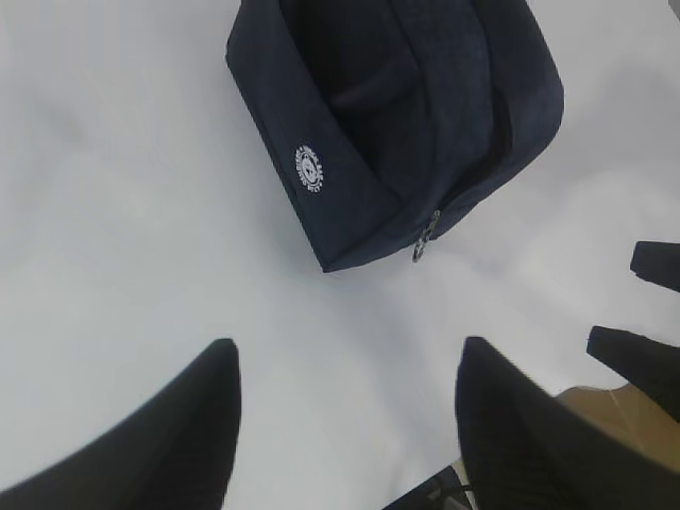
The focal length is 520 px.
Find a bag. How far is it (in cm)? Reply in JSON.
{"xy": [397, 111], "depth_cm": 28.8}
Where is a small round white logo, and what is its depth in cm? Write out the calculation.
Position in the image: (308, 165)
Opposite edges: (298, 147), (319, 189)
Span in the image = sqrt((319 - 298)^2 + (189 - 147)^2) = 47 px
Real span: about 3.3 cm
Distance from the camera = focal length * real span / span in the image = 520 * 3.3 / 47 = 36.5 cm
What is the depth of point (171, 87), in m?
0.428
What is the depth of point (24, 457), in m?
0.327
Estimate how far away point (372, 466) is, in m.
0.389
